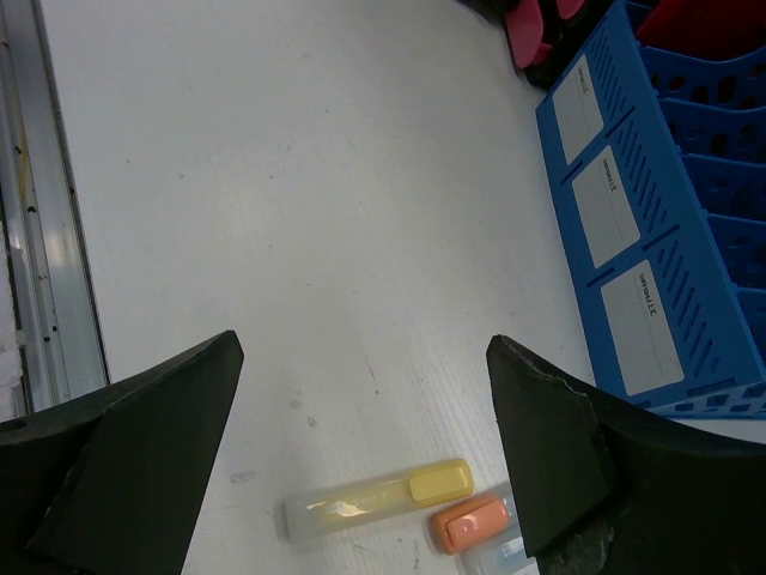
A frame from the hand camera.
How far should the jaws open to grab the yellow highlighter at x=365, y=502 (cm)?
My estimate is 2.3cm.
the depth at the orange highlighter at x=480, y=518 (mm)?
285mm from the camera.
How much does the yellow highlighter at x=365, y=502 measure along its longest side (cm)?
My estimate is 11.5cm.
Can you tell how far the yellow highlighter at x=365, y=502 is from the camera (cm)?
About 28.1cm.
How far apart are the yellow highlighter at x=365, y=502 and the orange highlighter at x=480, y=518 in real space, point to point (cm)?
Roughly 7.1cm.
